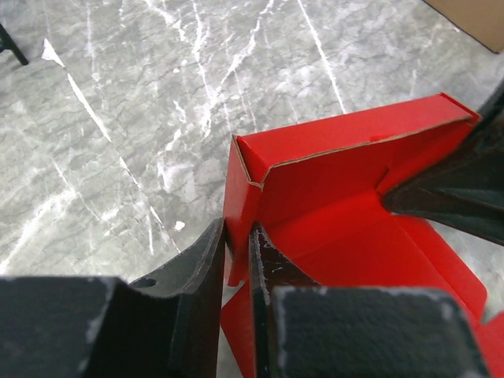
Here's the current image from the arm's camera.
Operator: Say the brown cardboard box @ (x=480, y=17) is blown leftward. Does it drift toward the edge or the middle of the image?
Robot: The middle
Operator: To centre the brown cardboard box @ (x=480, y=17) in the next shot, should the wrist yaw right or left?
Robot: Right
